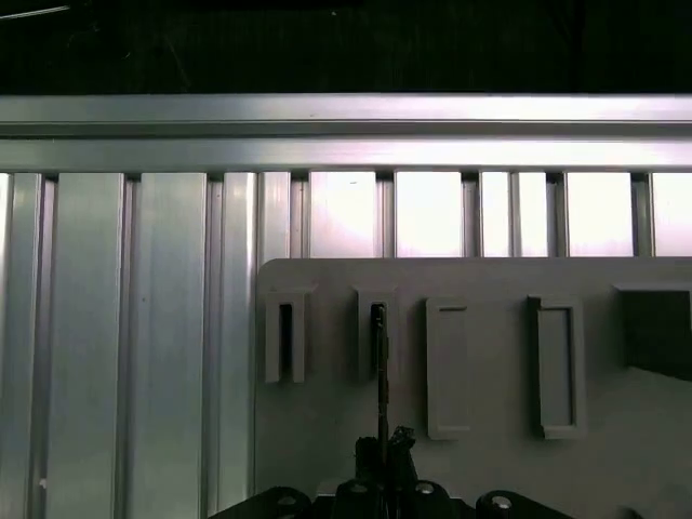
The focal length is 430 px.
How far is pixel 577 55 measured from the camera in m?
1.000

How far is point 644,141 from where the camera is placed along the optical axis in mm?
199

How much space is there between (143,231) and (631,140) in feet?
0.760

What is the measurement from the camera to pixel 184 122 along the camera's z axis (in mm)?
196

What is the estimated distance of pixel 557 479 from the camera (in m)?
0.187

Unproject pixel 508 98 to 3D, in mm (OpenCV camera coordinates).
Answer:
(77, -77, 198)

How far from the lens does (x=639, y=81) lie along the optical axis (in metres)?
1.000

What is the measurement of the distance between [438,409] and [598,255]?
0.102 m

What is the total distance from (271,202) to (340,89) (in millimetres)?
887

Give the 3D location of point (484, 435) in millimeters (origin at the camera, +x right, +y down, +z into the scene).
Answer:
(62, 74, 187)

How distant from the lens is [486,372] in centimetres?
18.7

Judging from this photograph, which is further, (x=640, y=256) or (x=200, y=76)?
(x=200, y=76)

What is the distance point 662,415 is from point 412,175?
155mm

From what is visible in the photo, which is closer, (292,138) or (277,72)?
(292,138)

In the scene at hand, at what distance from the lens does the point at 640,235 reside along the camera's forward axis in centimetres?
19.9

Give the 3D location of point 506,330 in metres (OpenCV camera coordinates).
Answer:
(0.071, 0.029, 0.188)

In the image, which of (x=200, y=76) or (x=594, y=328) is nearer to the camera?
(x=594, y=328)

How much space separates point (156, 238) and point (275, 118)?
0.077m

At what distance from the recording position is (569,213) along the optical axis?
197 mm

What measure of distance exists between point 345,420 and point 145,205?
0.435ft

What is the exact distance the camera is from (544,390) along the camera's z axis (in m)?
0.179
